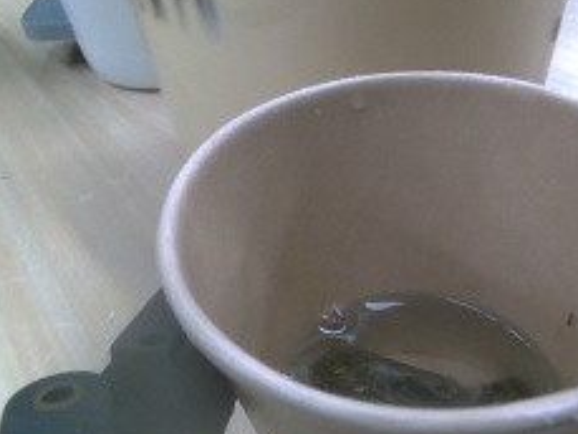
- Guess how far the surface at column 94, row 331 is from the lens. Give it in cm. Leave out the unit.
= 19.5
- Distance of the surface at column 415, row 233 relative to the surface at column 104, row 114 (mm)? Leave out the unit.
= 244
